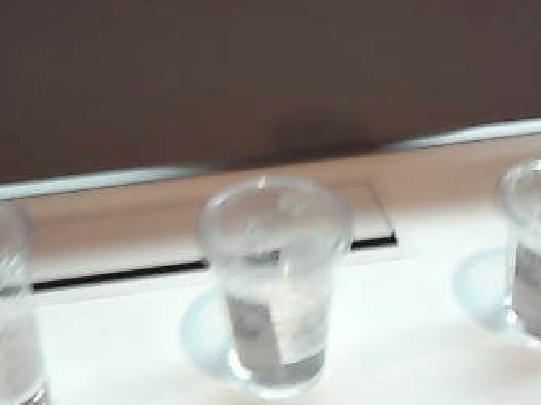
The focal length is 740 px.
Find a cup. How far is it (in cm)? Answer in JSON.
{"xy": [275, 234], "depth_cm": 46.3}
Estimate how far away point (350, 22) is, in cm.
64.6
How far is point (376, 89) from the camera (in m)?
0.688
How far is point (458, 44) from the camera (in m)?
0.671
